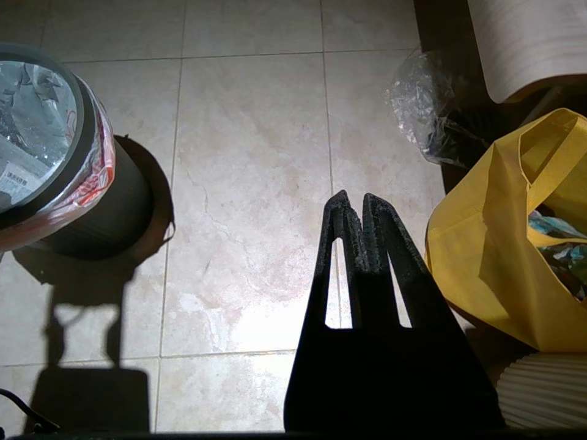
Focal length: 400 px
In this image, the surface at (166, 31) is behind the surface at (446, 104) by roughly 155 millimeters.
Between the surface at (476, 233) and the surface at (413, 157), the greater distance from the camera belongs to the surface at (413, 157).
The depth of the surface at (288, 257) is 714 millimeters.
